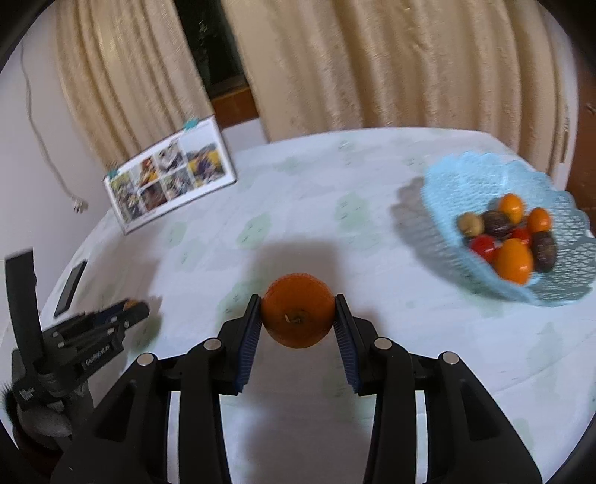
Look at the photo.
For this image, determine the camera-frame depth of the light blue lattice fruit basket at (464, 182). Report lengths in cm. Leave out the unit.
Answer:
20.8
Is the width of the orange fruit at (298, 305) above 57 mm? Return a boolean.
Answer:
false
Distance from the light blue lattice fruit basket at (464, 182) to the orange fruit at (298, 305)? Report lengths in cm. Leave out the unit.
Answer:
24.5
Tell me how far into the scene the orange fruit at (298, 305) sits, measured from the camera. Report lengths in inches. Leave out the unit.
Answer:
4.0
